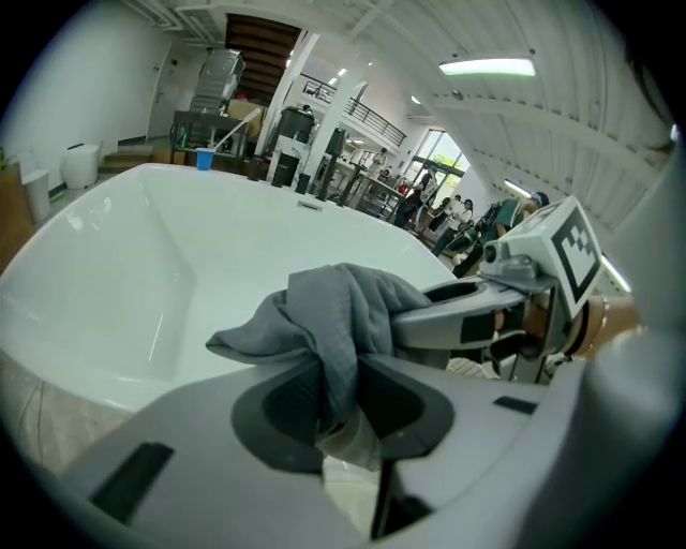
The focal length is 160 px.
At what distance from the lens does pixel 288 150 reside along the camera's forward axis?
1.737 meters

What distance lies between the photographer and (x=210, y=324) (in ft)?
1.678

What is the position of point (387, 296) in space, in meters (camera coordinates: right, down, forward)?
(0.036, 0.017, 0.118)

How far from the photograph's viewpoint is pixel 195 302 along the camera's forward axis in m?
0.526

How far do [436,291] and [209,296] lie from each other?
789 mm

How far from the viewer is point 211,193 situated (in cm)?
46.2

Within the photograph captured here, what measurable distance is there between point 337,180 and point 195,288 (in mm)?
3185

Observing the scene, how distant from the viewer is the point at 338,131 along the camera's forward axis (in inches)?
90.33

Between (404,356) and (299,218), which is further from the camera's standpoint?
(299,218)

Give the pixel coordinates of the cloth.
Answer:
[343,306]

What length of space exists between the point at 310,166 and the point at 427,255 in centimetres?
237.0

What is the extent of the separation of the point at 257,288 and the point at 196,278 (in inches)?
11.31

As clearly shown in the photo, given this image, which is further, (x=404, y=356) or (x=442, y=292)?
(x=442, y=292)

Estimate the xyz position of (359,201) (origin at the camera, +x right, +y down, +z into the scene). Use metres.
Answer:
(0.405, -1.530, 3.205)

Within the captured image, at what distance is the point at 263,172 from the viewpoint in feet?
6.947

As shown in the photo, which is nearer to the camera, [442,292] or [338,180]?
[442,292]

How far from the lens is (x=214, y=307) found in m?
0.564

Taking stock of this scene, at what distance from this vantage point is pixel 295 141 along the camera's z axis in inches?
66.21
